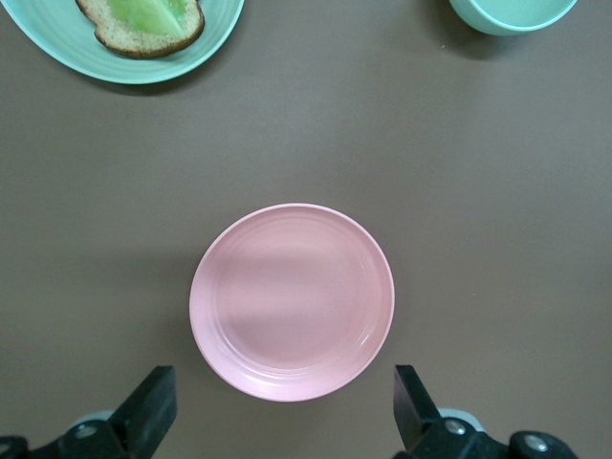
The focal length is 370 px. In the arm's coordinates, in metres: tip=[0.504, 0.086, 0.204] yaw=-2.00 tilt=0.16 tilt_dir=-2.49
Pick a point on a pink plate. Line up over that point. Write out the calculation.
Pink plate: pixel (292, 298)
Spot straight below the gripper: (268, 262)
Error right in the image ≈ 0.023 m
Error up in the image ≈ -0.039 m
Image right, in the arm's axes = (cos(yaw), sin(yaw)) = (cos(-2.00), sin(-2.00)) = (-0.416, -0.909)
Image up, in the arm's axes = (-sin(yaw), cos(yaw)) = (0.909, -0.416)
Move = error right × image right + error up × image up = 0.023 × (-0.416, -0.909) + (-0.039) × (0.909, -0.416) = (-0.045, -0.005) m
New position = tip + move = (0.504, 0.086) + (-0.045, -0.005) = (0.459, 0.081) m
Distance to move = √((-0.045)² + (-0.005)²) = 0.045 m
Already lined up (within 0.02 m)? 0.045 ≥ 0.02, so no
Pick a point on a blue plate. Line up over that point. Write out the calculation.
Blue plate: pixel (55, 24)
Spot straight below the gripper: (268, 262)
Error right in the image ≈ -0.170 m
Error up in the image ≈ 0.215 m
Image right, in the arm's axes = (cos(yaw), sin(yaw)) = (cos(-2.00), sin(-2.00)) = (-0.416, -0.909)
Image up, in the arm's axes = (-sin(yaw), cos(yaw)) = (0.909, -0.416)
Move = error right × image right + error up × image up = -0.170 × (-0.416, -0.909) + 0.215 × (0.909, -0.416) = (0.266, 0.065) m
New position = tip + move = (0.504, 0.086) + (0.266, 0.065) = (0.770, 0.151) m
Distance to move = √(0.266² + 0.065²) = 0.274 m
Already lined up (within 0.02 m)? 0.274 ≥ 0.02, so no
